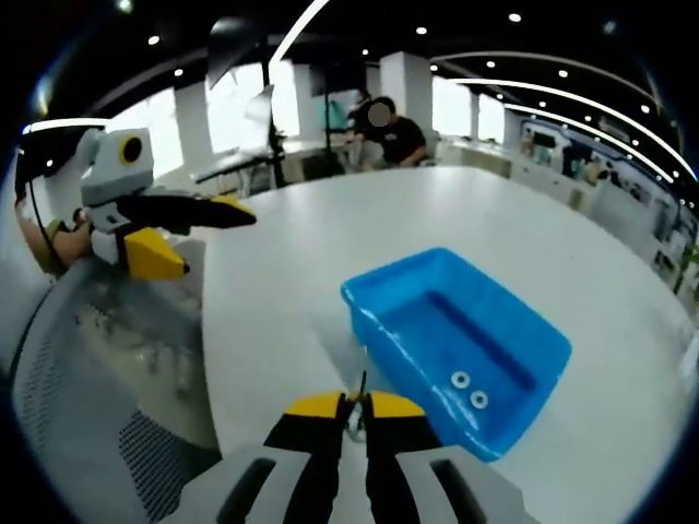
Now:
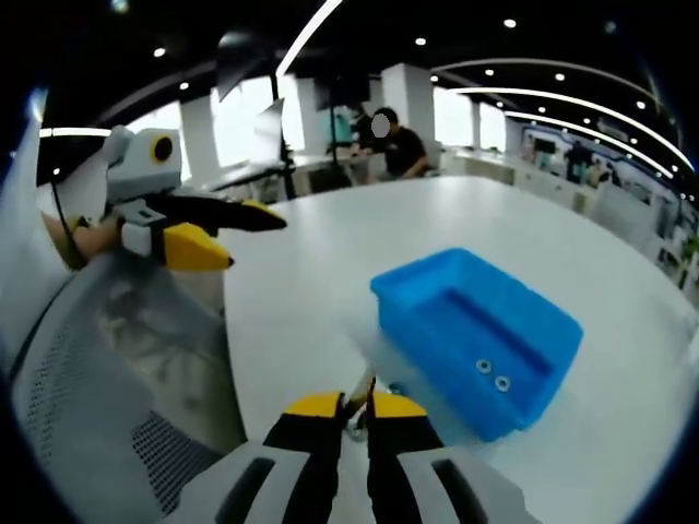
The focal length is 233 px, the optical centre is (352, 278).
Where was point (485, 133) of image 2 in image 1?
[483, 124]
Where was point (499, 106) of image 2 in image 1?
[499, 98]
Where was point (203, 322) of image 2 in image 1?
[179, 322]
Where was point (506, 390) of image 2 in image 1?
[483, 407]
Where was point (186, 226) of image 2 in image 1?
[146, 232]
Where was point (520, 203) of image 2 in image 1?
[515, 198]
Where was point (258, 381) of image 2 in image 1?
[230, 384]
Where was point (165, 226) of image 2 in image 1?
[128, 232]
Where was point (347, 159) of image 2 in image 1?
[341, 146]
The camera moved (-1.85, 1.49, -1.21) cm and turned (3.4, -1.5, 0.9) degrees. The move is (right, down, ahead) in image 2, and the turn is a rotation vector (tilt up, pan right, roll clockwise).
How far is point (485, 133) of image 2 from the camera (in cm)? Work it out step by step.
In image 1: (483, 124)
Lens distortion: too large to triangulate
Depth by eye ~ 419.8 cm
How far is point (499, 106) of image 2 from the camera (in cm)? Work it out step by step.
In image 1: (499, 98)
Lens distortion: too large to triangulate
Depth by eye ~ 382.4 cm
